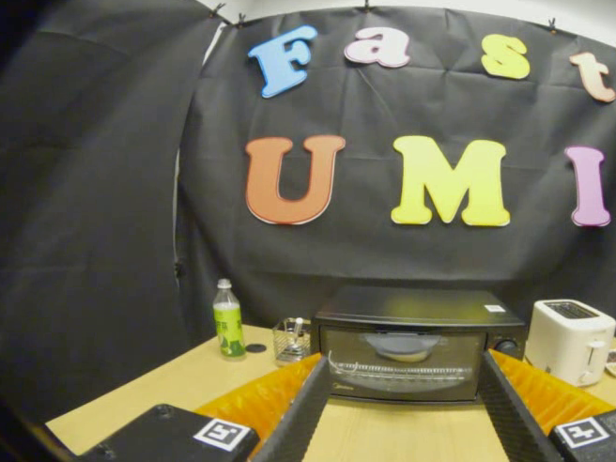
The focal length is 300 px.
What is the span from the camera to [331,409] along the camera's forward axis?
1.355ft

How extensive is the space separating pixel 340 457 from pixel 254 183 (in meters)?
0.801

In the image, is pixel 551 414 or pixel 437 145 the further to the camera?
pixel 437 145

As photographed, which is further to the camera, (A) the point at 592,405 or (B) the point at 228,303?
(B) the point at 228,303

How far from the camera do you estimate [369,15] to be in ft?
2.941

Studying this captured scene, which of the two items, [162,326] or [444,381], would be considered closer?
[444,381]

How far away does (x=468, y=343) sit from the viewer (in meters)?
0.356

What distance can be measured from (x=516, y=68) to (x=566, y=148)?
398 millimetres

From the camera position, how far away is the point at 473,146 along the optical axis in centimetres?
75.8

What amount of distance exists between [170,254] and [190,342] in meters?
0.346

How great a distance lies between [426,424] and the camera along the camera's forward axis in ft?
1.132

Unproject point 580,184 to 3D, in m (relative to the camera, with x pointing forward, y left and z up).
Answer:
(0.615, -0.787, 0.176)

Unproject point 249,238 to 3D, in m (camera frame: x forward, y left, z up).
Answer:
(0.876, 0.175, -0.025)

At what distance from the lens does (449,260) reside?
2.375 ft

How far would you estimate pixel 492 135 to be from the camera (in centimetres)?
74.5

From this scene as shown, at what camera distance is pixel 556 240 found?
63.5cm

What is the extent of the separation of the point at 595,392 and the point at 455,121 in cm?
89.9

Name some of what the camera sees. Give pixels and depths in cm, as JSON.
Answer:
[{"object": "toaster oven", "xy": [416, 346], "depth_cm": 35.8}]
